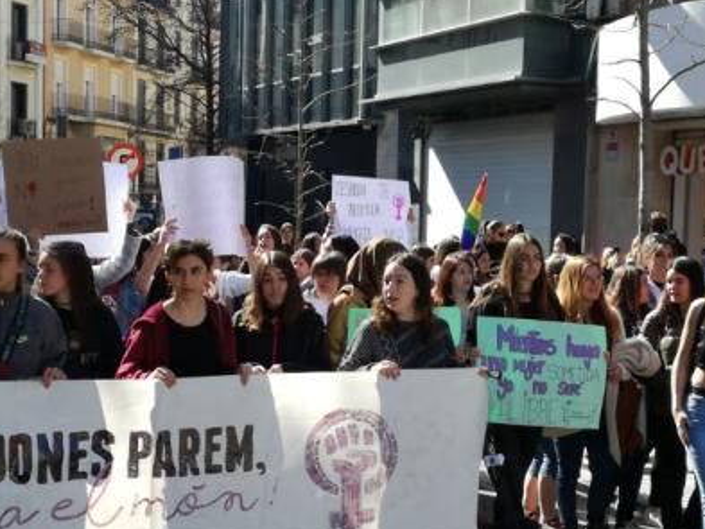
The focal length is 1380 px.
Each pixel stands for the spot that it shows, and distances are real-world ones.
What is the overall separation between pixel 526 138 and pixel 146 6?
47.5ft

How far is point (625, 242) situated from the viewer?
1910cm

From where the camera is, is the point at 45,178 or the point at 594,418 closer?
the point at 594,418

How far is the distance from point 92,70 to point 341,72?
42.4m

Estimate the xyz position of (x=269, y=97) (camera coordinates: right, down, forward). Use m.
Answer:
(-2.00, -4.06, 33.75)

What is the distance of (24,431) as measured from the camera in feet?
18.2

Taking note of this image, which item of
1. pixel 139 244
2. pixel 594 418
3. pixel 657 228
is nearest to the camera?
pixel 594 418

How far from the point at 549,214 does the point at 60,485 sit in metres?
16.0

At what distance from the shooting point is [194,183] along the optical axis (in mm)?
9351

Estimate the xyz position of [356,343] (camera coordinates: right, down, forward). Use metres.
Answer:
(0.02, 0.37, 6.37)

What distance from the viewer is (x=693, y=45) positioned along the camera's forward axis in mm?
16190

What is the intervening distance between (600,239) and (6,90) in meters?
45.5

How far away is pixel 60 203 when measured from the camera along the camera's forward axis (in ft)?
29.9

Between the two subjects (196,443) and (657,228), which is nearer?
(196,443)

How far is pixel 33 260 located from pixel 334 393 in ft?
10.9

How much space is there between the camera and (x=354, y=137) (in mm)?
29765

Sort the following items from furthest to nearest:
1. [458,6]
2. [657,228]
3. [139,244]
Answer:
[458,6] → [657,228] → [139,244]

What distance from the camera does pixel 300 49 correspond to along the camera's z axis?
30.7m

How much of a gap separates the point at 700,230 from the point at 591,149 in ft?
8.01

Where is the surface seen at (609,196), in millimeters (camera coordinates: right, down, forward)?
(3636, -964, 19505)

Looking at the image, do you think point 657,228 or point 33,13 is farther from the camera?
point 33,13

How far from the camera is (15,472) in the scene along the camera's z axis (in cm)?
551

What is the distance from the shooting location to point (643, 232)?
12537 millimetres
